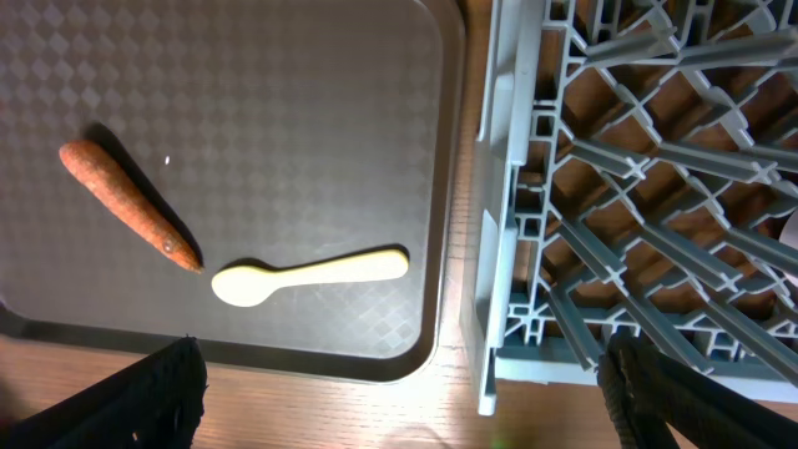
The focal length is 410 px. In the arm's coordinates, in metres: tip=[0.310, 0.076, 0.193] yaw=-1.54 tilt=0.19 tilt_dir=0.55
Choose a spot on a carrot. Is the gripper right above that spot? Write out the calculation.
Carrot: pixel (90, 164)
Going straight down, the gripper lands at: (423, 197)
Gap right in the picture ~ -0.234 m
Gap up in the picture ~ 0.023 m
Picture right, in the arm's axes = (cos(yaw), sin(yaw)) = (cos(-1.54), sin(-1.54)) = (0.031, -1.000)
Picture up, in the arm's axes = (-sin(yaw), cos(yaw)) = (1.000, 0.031)
Move = gap right * picture right + gap up * picture up = -0.234 * (0.031, -1.000) + 0.023 * (1.000, 0.031) = (0.016, 0.235) m
Target = tip + move = (0.310, 0.076) + (0.016, 0.235) = (0.326, 0.311) m
Distance to move = sqrt(0.016**2 + 0.235**2) = 0.236 m
Lined up (within 0.02 m)? 0.236 >= 0.02, so no
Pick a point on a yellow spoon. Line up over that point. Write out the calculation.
Yellow spoon: pixel (245, 284)
Going straight down, the gripper lands at: (423, 197)
Gap right in the picture ~ -0.139 m
Gap up in the picture ~ -0.074 m
Picture right, in the arm's axes = (cos(yaw), sin(yaw)) = (cos(-1.54), sin(-1.54)) = (0.031, -1.000)
Picture up, in the arm's axes = (-sin(yaw), cos(yaw)) = (1.000, 0.031)
Move = gap right * picture right + gap up * picture up = -0.139 * (0.031, -1.000) + (-0.074) * (1.000, 0.031) = (-0.078, 0.137) m
Target = tip + move = (0.310, 0.076) + (-0.078, 0.137) = (0.232, 0.213) m
Distance to move = sqrt((-0.078)**2 + 0.137**2) = 0.158 m
Lined up before moving (within 0.02 m)? 0.158 >= 0.02, so no
